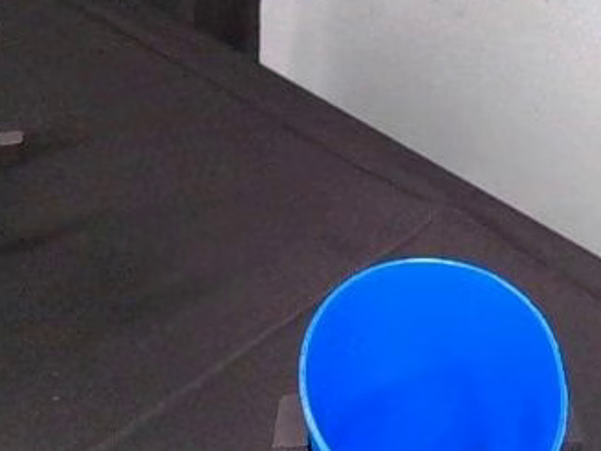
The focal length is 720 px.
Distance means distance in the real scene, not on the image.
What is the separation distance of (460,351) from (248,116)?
0.42 meters

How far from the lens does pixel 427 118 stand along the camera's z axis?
87.5 cm

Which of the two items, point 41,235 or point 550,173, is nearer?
point 41,235

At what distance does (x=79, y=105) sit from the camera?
0.58 metres

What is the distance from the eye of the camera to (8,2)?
28.25 inches

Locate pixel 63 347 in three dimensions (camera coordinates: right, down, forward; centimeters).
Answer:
(-12.2, 6.3, 39.3)

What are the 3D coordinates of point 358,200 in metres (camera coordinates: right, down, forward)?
(0.040, -0.017, 0.495)

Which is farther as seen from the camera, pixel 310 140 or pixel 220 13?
pixel 220 13

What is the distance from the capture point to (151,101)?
0.59 metres

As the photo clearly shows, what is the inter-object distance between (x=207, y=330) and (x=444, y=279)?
0.25m

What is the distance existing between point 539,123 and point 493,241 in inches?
13.25

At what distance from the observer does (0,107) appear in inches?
22.52

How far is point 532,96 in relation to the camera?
0.74 metres

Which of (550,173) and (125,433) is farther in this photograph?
(550,173)

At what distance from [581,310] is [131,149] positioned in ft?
1.08

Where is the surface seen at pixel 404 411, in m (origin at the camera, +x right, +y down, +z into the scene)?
(0.028, 0.051, 0.197)

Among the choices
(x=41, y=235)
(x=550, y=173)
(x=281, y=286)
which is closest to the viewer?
(x=281, y=286)

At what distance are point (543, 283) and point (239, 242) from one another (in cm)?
19.0

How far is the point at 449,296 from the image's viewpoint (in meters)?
0.18

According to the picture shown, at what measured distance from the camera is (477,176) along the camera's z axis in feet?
2.79

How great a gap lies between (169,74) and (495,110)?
36.9 cm

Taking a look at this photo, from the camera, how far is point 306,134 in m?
0.56

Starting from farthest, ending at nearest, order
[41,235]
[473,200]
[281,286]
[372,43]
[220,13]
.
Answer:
[372,43]
[220,13]
[473,200]
[41,235]
[281,286]
